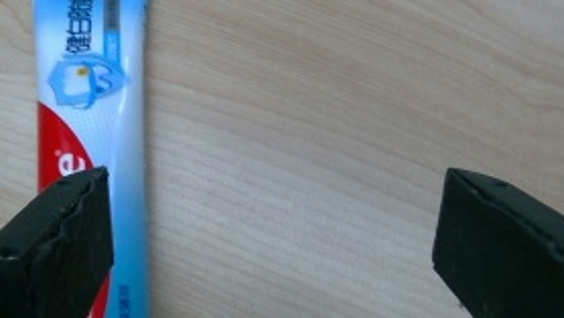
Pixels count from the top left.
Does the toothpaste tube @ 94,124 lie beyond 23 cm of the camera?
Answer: No.
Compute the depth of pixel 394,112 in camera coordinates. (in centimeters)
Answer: About 21.4 cm from the camera.
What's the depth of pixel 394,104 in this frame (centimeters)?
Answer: Around 21.6 cm.
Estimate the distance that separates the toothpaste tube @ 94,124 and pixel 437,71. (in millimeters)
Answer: About 162 mm.
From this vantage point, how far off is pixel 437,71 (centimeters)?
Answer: About 22.4 cm.
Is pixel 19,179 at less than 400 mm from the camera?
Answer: Yes.
